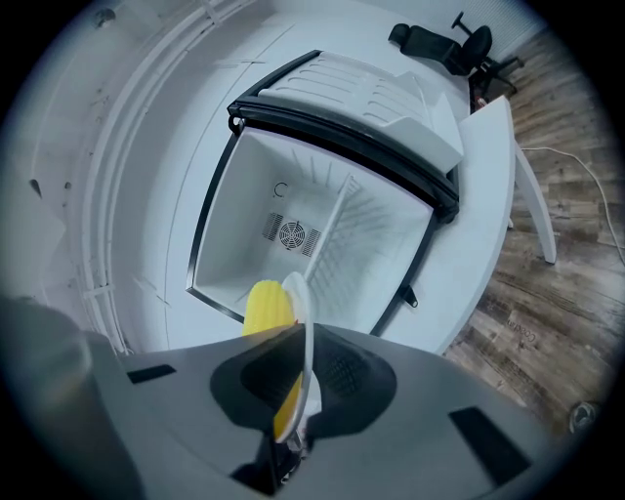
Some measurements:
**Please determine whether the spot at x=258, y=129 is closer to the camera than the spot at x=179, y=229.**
yes

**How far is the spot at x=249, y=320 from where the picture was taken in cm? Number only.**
13

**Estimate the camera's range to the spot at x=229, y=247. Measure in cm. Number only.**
37

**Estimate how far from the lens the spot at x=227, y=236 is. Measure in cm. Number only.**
34

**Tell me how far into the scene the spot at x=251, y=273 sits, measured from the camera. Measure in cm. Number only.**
47

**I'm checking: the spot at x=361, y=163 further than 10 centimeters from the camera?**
yes

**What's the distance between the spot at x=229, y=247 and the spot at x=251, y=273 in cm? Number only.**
13

